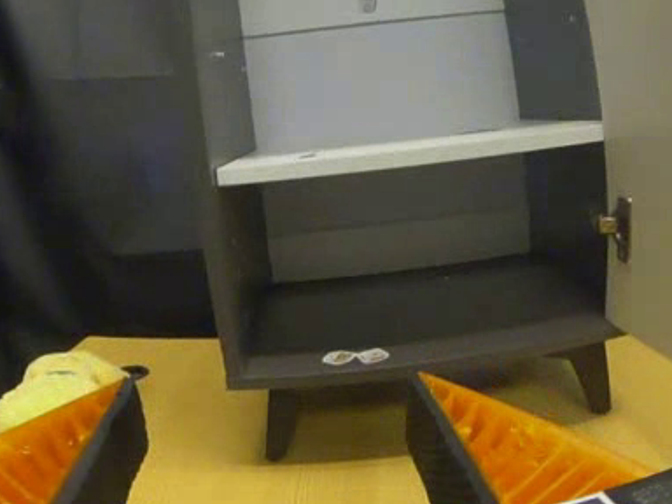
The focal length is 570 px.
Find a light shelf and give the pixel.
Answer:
[408,153]

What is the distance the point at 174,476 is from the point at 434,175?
0.48m

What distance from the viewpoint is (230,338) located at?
1.492ft

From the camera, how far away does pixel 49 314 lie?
0.89 m

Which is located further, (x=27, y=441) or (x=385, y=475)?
(x=385, y=475)

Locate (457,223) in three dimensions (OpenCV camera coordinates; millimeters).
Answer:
(150, -37, 698)

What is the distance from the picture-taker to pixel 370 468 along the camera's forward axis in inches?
18.90

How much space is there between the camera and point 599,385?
50.9 cm

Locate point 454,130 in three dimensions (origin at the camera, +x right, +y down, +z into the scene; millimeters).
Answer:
(154, -174, 712)

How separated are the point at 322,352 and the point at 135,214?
1.704 ft

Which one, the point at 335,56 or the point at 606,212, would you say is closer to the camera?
the point at 606,212

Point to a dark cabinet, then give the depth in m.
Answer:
(375, 18), 0.662 m

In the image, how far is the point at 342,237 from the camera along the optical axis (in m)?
0.70

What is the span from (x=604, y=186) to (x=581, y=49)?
0.466ft

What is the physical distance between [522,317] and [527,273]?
0.12 m

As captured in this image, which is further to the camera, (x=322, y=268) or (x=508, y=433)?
(x=322, y=268)

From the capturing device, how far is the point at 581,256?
530mm

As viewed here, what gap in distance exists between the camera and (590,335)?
45.2 centimetres

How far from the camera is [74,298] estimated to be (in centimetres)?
91.2
